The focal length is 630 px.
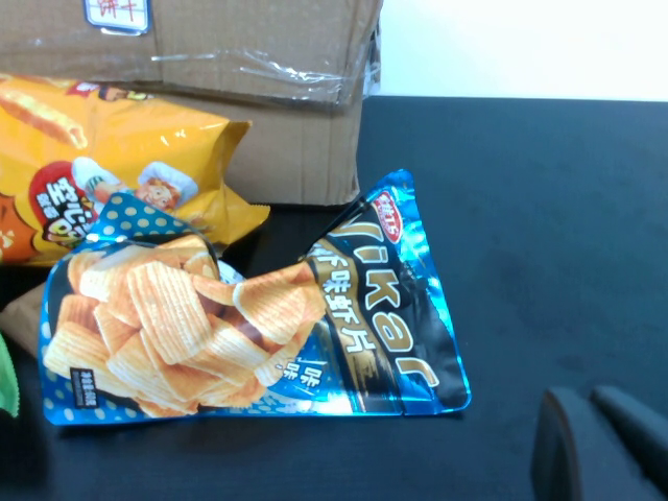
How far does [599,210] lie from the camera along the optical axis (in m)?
0.487

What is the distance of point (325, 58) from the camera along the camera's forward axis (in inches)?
14.49

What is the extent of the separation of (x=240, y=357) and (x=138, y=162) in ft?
0.399

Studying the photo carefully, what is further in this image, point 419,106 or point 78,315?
point 419,106

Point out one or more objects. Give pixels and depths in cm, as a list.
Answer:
- blue chip bag (249, 313): 29.1 cm

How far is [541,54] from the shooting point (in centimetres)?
62.9

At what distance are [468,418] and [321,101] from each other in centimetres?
20.3

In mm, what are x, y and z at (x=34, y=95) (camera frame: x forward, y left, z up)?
(336, 154, 86)

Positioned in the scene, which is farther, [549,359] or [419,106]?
[419,106]

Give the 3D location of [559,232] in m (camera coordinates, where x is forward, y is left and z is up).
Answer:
(0.463, -0.172, 0.019)

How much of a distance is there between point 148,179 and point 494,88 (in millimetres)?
429

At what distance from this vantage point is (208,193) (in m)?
0.362

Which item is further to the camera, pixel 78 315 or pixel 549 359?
pixel 549 359

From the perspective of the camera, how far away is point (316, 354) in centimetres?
31.6

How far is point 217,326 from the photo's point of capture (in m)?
0.284

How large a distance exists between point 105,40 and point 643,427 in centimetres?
34.9

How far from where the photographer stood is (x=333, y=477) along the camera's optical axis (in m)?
0.301

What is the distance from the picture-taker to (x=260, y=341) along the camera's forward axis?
29.2cm
